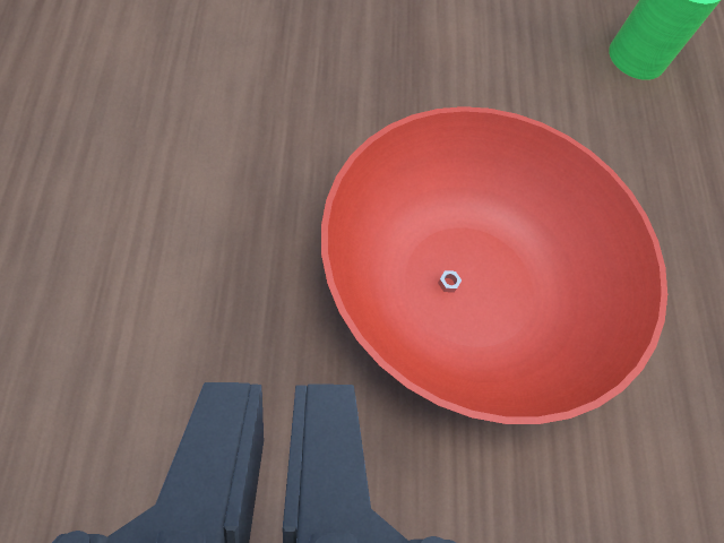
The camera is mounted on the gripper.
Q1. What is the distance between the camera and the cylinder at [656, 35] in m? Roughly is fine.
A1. Estimated at 0.40 m.

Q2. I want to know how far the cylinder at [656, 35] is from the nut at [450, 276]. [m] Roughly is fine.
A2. 0.20 m or so.

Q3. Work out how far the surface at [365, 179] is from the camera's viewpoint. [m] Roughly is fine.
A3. The camera is 0.32 m from the surface at [365, 179].

